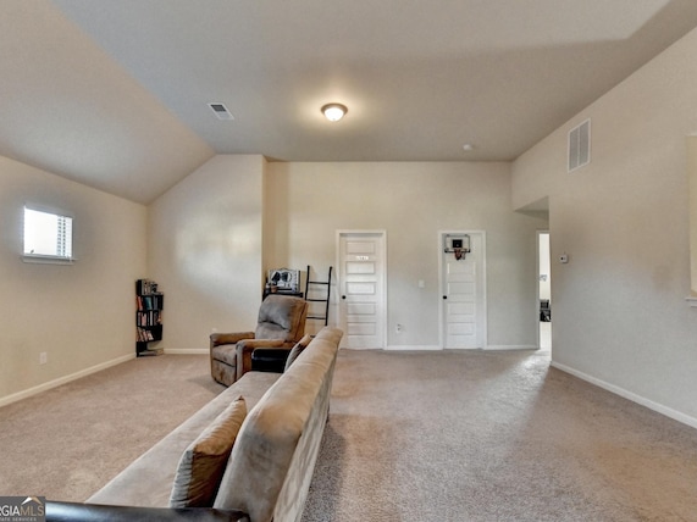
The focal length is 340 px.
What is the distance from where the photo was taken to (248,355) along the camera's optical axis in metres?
3.40

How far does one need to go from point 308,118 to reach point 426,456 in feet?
12.6

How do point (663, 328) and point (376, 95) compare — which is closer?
point (663, 328)

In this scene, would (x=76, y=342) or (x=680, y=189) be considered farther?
(x=76, y=342)

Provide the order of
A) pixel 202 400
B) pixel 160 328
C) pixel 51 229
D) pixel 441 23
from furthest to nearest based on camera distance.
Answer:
1. pixel 160 328
2. pixel 51 229
3. pixel 202 400
4. pixel 441 23

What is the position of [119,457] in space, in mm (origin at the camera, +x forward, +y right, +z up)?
(2341, -1526, -1315)

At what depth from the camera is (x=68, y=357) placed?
417cm

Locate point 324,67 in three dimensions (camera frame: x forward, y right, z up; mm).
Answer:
(3253, -224, 1828)

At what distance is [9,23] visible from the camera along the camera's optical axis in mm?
2504

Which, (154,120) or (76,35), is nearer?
(76,35)

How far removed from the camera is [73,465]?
2.26m

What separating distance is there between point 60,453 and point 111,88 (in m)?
3.20

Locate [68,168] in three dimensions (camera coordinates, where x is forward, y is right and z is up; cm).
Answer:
(405, -320, 106)

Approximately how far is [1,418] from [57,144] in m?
2.63

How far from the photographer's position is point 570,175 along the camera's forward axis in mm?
4294

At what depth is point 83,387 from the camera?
3887 mm

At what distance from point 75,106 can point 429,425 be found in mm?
4377

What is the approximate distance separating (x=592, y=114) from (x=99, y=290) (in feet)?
21.4

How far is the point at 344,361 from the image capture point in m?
4.98

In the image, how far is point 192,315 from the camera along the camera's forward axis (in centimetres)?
556

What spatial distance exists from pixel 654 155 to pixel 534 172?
2.07 m

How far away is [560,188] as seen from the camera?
4485 mm

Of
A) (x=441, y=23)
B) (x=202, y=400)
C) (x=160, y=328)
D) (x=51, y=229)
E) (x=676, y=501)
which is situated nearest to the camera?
(x=676, y=501)
